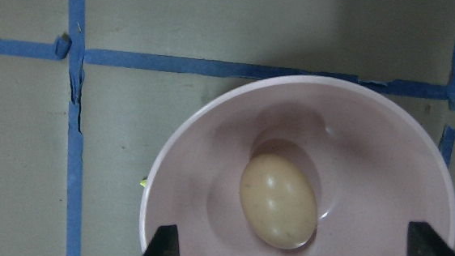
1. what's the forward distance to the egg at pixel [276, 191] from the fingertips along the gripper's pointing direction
5.1 cm
